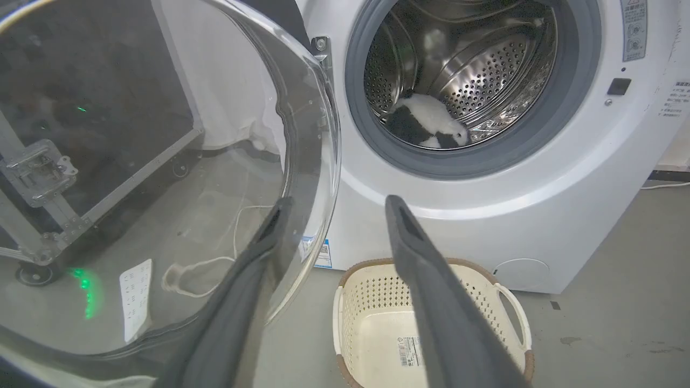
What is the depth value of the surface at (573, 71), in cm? 33.7 centimetres.
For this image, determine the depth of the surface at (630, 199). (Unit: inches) 15.9 inches.
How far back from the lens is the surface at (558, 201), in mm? 433 millimetres.
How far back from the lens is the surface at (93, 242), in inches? 33.0 inches.
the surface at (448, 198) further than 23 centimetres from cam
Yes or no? Yes.
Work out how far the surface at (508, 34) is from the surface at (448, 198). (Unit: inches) 16.8 inches.
